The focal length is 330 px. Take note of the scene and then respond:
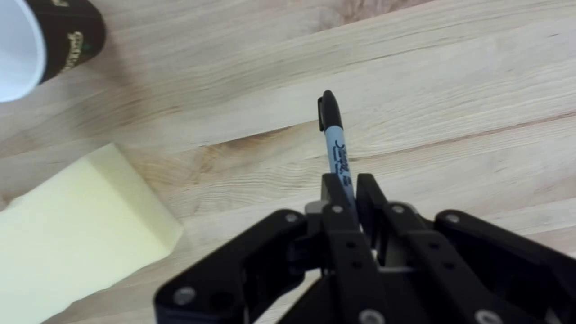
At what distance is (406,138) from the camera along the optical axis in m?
0.360

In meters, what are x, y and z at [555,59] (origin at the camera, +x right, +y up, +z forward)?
(0.261, 0.102, 0.325)

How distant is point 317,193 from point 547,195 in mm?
273

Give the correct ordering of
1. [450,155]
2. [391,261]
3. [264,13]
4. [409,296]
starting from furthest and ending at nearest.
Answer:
[450,155] → [264,13] → [391,261] → [409,296]

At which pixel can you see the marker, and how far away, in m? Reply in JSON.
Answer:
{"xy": [336, 144], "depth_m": 0.190}

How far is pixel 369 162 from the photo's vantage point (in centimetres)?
37.3

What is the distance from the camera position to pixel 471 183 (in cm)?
38.5

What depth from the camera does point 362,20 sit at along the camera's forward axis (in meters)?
0.311

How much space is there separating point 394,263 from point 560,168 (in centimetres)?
37.7

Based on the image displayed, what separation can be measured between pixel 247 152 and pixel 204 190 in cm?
7.1

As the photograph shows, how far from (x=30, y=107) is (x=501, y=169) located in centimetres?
51.8

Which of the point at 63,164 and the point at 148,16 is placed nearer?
the point at 148,16

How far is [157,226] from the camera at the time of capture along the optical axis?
38.5 centimetres

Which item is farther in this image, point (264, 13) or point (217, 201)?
point (217, 201)

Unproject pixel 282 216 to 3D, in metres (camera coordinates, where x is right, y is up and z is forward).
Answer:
(-0.003, -0.019, 0.119)

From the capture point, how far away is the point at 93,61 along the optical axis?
0.327m

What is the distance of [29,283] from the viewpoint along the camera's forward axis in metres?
0.408

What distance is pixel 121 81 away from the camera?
0.335 m
